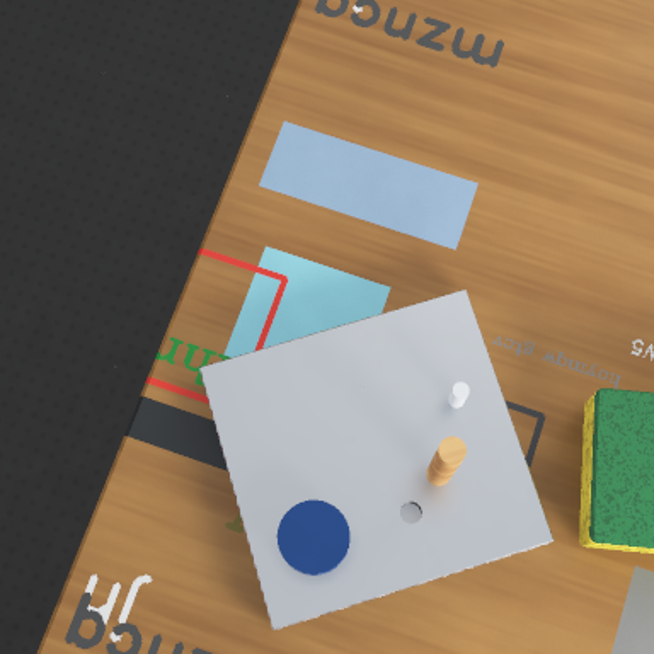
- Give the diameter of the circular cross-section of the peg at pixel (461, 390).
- roughly 7 mm
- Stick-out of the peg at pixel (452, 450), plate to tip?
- roughly 64 mm
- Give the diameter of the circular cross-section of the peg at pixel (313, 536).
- roughly 30 mm
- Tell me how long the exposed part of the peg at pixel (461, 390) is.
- roughly 20 mm
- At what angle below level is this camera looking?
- roughly 75 deg
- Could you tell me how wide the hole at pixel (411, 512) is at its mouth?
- roughly 9 mm
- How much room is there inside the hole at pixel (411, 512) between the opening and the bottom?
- roughly 8 mm
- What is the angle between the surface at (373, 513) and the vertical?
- roughly 90 deg
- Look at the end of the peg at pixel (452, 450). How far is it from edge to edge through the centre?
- roughly 11 mm
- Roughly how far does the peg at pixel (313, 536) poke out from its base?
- roughly 12 mm
